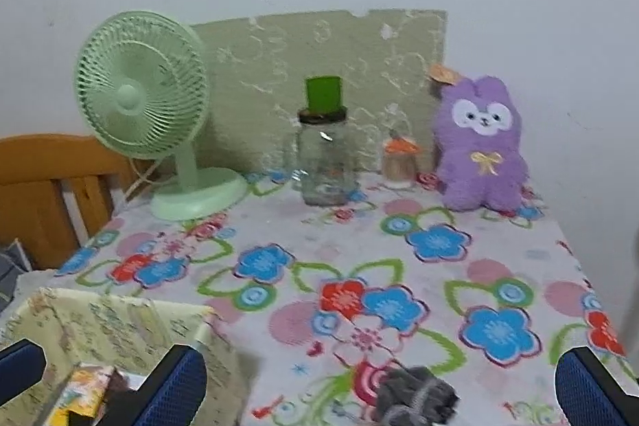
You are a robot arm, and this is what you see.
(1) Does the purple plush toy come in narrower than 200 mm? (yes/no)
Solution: Yes
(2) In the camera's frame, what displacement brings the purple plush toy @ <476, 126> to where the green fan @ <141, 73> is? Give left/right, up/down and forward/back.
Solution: Left 448 mm / up 47 mm / back 146 mm
